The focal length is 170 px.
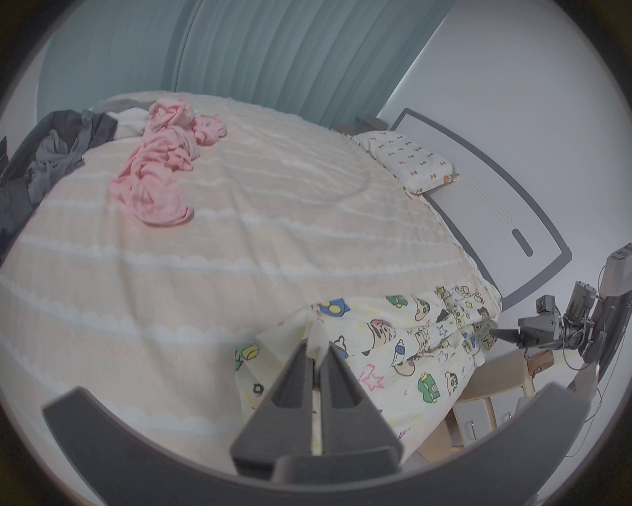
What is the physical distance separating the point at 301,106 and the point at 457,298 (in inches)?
60.67

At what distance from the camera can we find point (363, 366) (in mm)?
149

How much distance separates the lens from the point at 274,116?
728mm

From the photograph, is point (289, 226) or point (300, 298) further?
point (289, 226)

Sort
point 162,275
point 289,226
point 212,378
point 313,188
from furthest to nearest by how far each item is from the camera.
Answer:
1. point 313,188
2. point 289,226
3. point 162,275
4. point 212,378

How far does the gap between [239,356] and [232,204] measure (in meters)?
0.198

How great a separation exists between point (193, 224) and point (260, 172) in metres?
0.189

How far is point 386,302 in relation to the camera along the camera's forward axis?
22.7 cm

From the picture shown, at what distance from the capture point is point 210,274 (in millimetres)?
163

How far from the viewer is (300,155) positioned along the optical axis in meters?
0.456

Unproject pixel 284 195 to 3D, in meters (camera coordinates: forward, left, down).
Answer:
(0.298, 0.054, -0.104)

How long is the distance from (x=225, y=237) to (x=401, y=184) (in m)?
0.884

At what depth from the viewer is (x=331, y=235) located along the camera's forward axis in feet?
0.934

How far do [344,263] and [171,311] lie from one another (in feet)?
0.753

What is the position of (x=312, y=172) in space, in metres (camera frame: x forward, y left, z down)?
(0.410, 0.007, -0.206)

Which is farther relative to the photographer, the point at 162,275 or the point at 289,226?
the point at 289,226

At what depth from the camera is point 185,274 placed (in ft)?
0.493

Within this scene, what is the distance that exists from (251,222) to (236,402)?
0.675 feet

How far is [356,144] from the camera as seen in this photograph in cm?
99.1

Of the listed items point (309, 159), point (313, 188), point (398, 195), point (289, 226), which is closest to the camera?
point (289, 226)

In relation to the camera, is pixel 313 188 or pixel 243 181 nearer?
pixel 243 181

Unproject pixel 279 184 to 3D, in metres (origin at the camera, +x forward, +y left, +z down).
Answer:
(0.316, 0.068, -0.133)

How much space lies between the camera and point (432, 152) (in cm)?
83.7
